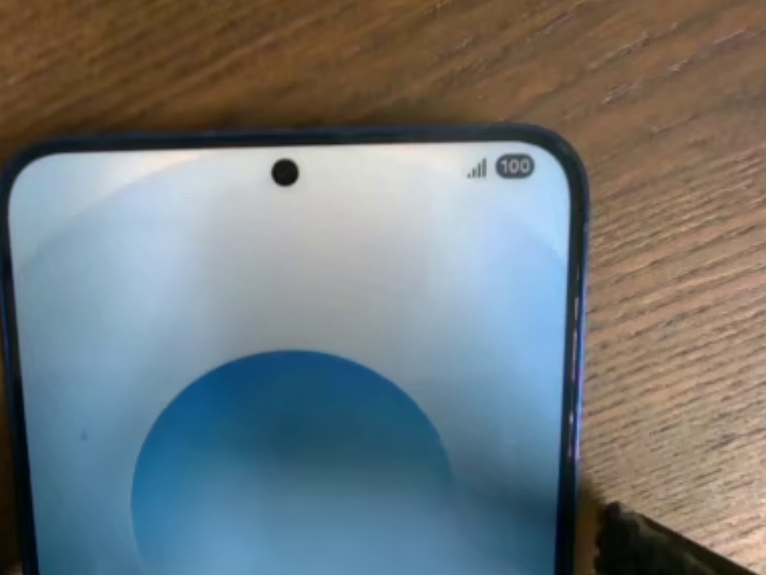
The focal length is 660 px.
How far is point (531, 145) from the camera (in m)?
0.08
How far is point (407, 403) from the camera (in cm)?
8.9
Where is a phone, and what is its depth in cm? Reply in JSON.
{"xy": [292, 302], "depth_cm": 8.8}
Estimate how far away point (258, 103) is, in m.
0.09
